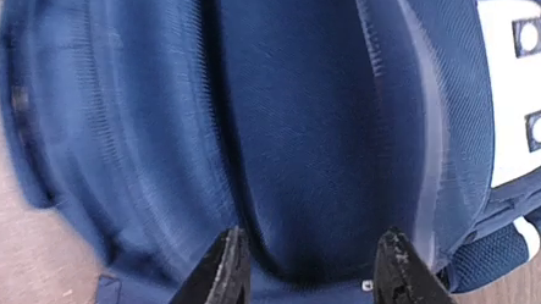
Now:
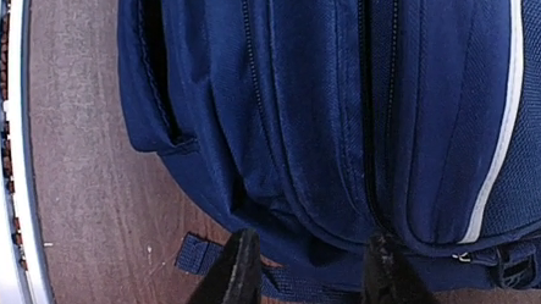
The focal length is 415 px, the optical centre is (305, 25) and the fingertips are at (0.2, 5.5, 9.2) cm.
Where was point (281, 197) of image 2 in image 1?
[158, 249]
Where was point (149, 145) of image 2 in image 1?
[44, 202]
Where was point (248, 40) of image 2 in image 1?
[99, 102]
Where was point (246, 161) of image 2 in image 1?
[119, 213]
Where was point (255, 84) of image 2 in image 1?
[111, 145]
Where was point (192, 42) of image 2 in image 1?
[50, 106]
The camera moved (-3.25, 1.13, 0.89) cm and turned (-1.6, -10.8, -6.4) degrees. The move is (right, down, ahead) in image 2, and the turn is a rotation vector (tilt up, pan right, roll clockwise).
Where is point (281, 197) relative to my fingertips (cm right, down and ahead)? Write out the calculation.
Match in image 1: (158, 249)
Lens distortion: too large to triangulate
Depth ≈ 15.7 cm
Right of the camera ≈ -1.0 cm
Down from the camera ≈ 6.9 cm
From the fingertips = (right, down, depth) − fingertips = (-1.0, 6.9, 15.7) − (0.2, 5.5, 9.2) = (-1.2, 1.4, 6.5) cm
Between the fingers? no
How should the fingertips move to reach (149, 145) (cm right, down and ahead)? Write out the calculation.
Match in image 1: (44, 202)
Lens distortion: too large to triangulate
Depth ≈ 18.6 cm
Right of the camera ≈ -7.5 cm
Down from the camera ≈ 5.8 cm
From the fingertips = (right, down, depth) − fingertips = (-7.5, 5.8, 18.6) − (0.2, 5.5, 9.2) = (-7.7, 0.3, 9.4) cm
Between the fingers? no
